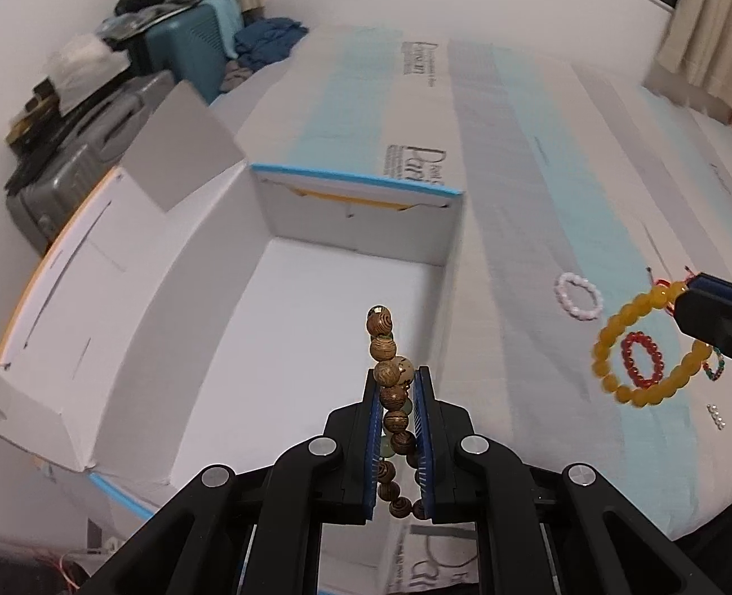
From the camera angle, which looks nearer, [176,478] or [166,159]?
[176,478]

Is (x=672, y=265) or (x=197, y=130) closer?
(x=197, y=130)

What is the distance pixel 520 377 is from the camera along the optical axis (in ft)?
1.081

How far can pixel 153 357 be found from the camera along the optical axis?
25.8 centimetres

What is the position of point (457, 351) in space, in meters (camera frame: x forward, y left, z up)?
(0.348, -0.095, -0.056)

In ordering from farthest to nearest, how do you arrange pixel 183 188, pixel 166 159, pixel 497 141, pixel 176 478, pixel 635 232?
1. pixel 497 141
2. pixel 635 232
3. pixel 183 188
4. pixel 166 159
5. pixel 176 478

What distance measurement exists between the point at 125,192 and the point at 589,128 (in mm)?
983

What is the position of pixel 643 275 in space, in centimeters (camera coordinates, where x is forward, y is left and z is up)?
(40.3, -42.0, 3.5)

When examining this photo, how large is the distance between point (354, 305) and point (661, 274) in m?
0.486

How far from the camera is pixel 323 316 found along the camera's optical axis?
37.2 centimetres

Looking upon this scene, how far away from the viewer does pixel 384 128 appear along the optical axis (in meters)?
0.609

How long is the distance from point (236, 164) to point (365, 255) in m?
0.184

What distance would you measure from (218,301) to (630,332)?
49.9 cm

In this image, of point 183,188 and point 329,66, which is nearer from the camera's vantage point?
point 183,188

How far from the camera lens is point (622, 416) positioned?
0.976ft

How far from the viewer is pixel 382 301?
0.380 metres

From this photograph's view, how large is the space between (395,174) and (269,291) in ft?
0.912

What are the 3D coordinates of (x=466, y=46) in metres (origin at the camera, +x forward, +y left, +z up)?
(0.841, -0.292, 0.787)

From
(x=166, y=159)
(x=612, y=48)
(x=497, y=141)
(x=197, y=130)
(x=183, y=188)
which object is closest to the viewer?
(x=197, y=130)

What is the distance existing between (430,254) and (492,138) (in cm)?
38.1

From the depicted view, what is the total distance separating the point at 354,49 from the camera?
0.821 m

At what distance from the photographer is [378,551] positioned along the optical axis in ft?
0.806

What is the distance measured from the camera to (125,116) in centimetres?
52.0
